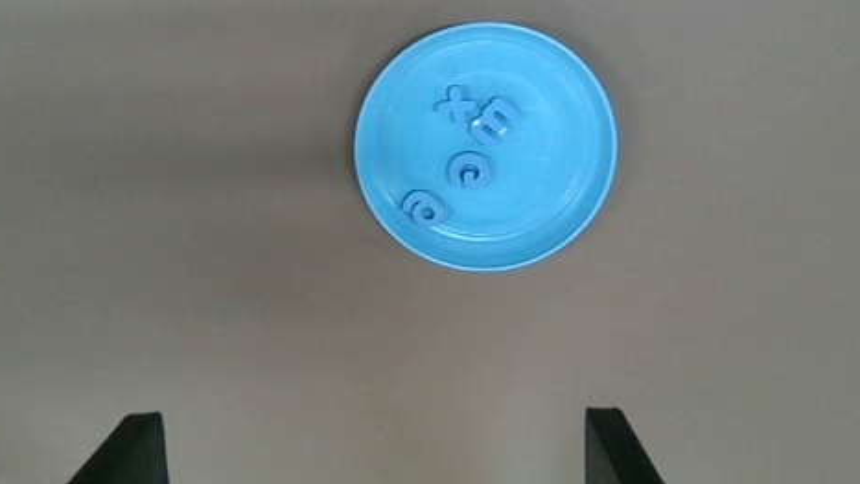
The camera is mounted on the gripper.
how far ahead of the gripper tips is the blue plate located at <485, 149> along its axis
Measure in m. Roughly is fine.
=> Close to 0.40 metres.
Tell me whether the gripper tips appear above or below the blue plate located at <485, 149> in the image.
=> In the image, the gripper tips are below the blue plate located at <485, 149>.
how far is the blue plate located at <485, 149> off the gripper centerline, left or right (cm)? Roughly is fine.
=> Just about 6 centimetres to the right.
